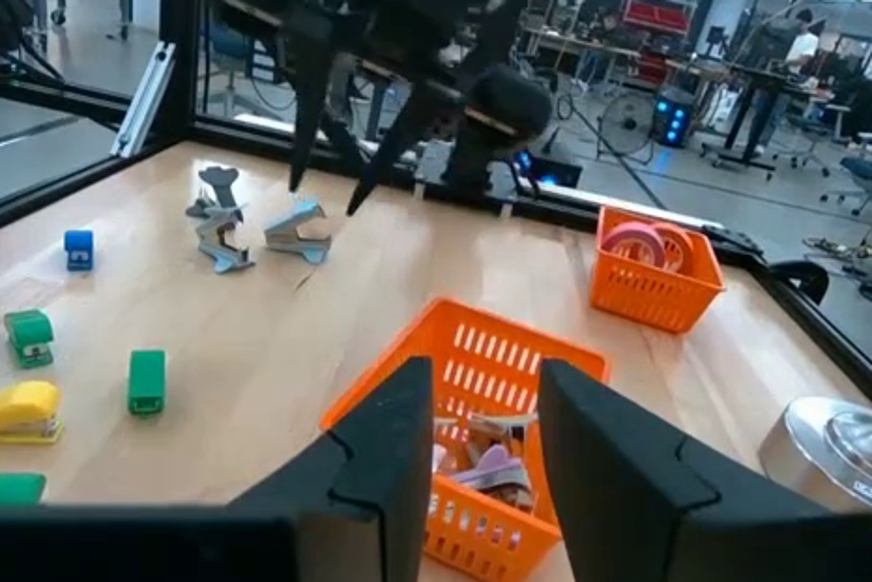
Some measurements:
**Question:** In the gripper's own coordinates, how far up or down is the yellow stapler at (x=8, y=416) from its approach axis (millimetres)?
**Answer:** Down 95 mm.

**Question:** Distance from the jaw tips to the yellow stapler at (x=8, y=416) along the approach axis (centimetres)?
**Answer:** About 13.6 cm.

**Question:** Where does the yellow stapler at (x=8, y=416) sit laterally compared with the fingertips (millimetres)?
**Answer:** Left 203 mm.

